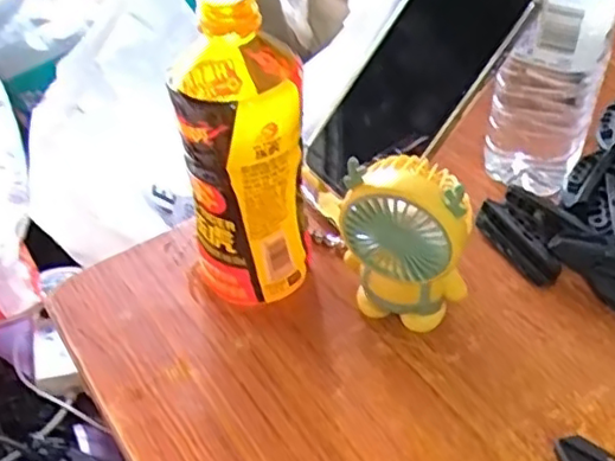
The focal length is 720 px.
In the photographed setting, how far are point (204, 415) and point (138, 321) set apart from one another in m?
0.084

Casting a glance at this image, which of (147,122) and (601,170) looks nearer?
(601,170)

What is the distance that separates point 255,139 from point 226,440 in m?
0.164

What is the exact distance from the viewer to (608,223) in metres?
0.467

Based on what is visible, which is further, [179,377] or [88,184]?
[88,184]

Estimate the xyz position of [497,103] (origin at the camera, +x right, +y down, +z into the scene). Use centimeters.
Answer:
(13.1, -8.8, 50.0)

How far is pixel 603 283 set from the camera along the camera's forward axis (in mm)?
431

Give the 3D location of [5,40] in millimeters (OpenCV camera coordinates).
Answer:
(-414, -259, 975)

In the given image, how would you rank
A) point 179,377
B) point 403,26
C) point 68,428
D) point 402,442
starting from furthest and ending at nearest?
point 68,428
point 403,26
point 179,377
point 402,442

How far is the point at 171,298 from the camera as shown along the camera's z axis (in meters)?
0.459

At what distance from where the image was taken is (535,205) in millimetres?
496

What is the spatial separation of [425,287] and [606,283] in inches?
4.44

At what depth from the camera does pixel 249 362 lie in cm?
41.9

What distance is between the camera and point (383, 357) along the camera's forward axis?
42.1 centimetres

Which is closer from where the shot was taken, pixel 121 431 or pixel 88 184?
pixel 121 431

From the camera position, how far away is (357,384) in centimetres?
40.6

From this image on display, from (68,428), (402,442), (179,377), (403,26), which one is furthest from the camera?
(68,428)

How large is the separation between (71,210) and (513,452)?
61.2cm

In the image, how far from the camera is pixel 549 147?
479 millimetres

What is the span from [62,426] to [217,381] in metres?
0.429

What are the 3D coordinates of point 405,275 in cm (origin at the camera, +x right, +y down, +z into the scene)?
(5.5, 2.5, 40.1)

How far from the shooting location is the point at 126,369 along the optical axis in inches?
16.69

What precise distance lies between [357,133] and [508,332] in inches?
6.23
